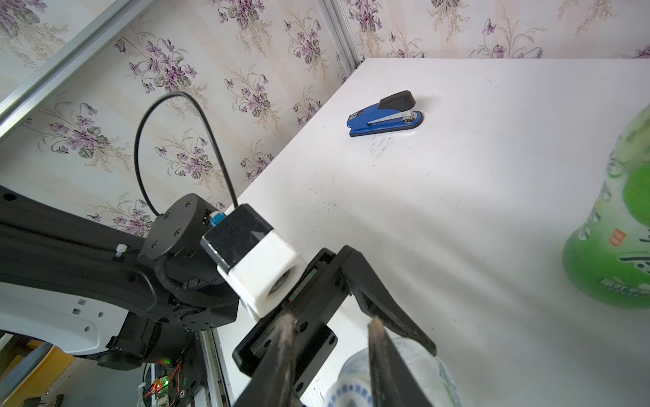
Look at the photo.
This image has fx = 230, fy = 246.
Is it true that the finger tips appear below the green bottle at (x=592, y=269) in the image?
yes

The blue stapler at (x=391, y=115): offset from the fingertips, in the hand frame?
4.7 inches to the right; 1.2 inches up; 15.9 inches forward

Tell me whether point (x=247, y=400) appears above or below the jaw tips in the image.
below

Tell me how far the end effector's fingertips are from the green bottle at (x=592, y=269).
9.4 inches

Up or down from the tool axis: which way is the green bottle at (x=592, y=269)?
down

